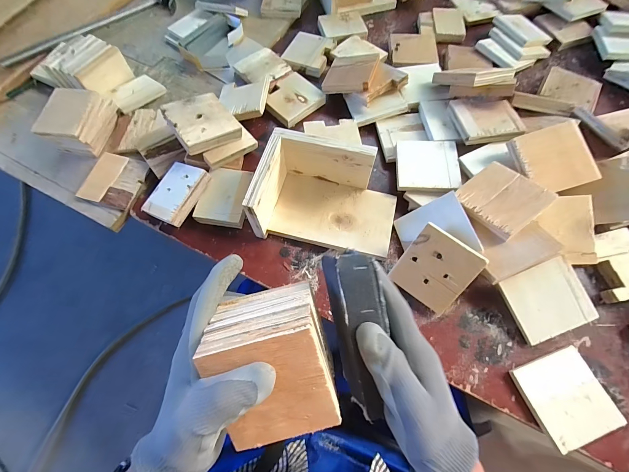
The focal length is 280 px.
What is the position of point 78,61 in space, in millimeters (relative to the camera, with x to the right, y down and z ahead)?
(-402, -297, 477)

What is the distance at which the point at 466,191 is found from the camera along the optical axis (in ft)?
1.273

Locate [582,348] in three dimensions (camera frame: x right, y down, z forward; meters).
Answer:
(0.345, 0.144, 0.361)

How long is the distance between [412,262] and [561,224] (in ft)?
0.668

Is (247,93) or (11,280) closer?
(247,93)

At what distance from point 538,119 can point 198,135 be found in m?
0.538

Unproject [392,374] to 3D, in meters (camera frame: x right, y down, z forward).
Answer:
(0.058, 0.103, 0.208)

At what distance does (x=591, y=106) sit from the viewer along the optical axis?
1.591 ft

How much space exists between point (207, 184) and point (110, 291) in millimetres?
923

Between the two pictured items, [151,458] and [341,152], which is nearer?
[151,458]

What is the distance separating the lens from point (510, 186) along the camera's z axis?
1.216ft

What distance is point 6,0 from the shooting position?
55.1 centimetres

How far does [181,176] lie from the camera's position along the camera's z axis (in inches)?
16.60

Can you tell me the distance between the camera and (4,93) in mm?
519

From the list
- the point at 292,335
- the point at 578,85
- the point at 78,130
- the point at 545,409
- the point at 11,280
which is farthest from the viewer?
the point at 11,280

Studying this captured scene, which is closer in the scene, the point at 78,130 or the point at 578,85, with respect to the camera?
the point at 78,130

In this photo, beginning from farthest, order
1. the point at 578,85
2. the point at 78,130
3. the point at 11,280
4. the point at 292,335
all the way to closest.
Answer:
the point at 11,280 > the point at 578,85 > the point at 78,130 > the point at 292,335

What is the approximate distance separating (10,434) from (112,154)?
0.975m

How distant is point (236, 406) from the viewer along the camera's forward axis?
7.06 inches

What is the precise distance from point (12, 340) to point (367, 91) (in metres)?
1.310

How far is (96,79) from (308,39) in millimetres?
398

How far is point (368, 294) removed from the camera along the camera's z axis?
233 mm

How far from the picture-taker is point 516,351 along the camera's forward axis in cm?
36.0
